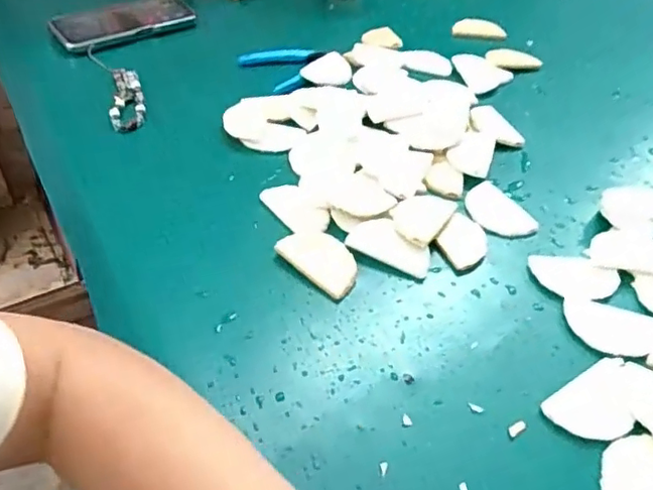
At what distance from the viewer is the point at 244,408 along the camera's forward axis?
383 millimetres

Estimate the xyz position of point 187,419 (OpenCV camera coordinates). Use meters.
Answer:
(-0.065, 0.083, 0.280)

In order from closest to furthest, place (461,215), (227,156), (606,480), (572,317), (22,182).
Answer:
(606,480), (572,317), (461,215), (227,156), (22,182)

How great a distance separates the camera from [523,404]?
15.64 inches

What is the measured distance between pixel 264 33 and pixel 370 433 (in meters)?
0.546

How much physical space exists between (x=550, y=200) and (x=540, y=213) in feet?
0.090

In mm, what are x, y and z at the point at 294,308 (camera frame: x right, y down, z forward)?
(-24, 48, 449)

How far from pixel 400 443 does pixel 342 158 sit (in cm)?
28.5

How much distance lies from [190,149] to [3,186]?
3.061 ft

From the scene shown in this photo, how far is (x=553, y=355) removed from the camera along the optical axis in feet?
1.410

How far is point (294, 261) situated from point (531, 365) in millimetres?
192

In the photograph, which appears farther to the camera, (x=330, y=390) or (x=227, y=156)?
(x=227, y=156)

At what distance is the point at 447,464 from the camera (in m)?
0.367

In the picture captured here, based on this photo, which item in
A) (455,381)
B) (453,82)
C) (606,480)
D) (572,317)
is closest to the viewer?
(606,480)

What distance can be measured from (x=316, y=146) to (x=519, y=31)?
414 mm

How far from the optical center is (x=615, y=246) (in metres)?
0.496

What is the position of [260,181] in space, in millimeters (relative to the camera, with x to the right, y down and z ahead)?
(-61, -58, 551)

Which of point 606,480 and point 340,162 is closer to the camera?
point 606,480

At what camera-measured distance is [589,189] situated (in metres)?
0.570

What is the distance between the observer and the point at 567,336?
443 millimetres

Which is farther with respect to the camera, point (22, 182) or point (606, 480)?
point (22, 182)

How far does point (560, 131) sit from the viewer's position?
0.643m

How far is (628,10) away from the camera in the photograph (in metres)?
0.882
